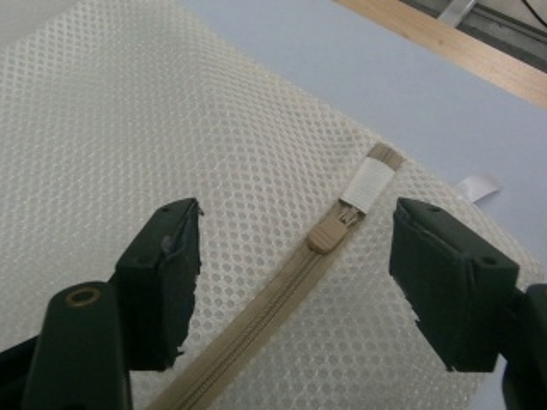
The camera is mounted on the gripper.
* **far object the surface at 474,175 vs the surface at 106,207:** The surface at 474,175
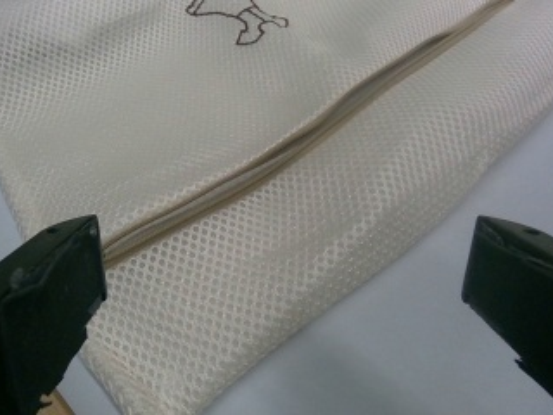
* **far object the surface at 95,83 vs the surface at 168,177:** The surface at 95,83
